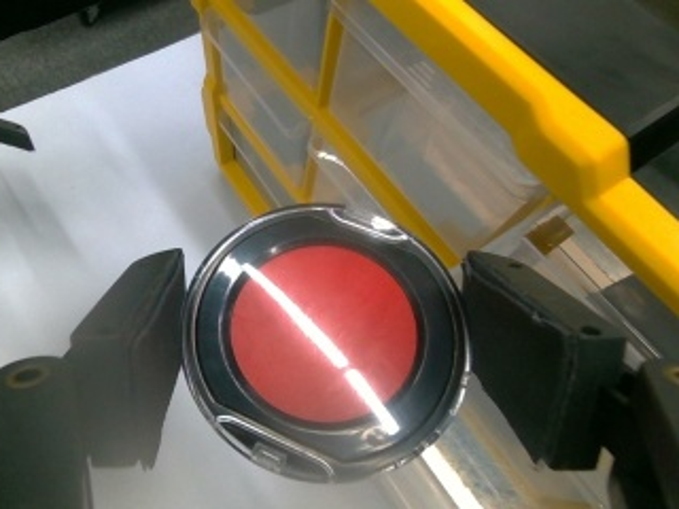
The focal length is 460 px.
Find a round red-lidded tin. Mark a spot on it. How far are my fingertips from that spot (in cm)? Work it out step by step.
Where the fingertips would meet: at (317, 280), depth ~ 11.2 cm
Round red-lidded tin: at (327, 355), depth ~ 8.4 cm
Ahead = object depth - fingertip depth = 8.4 - 11.2 = -2.8 cm
Right of the fingertips ~ 0.0 cm
Down from the fingertips ~ 1.2 cm
Total distance = sqrt(ahead**2 + right**2 + down**2) = sqrt((-2.8)**2 + 0.0**2 + 1.2**2) = 3.0 cm
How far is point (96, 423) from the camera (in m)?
0.07
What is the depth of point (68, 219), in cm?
46.0
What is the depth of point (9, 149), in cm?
49.1
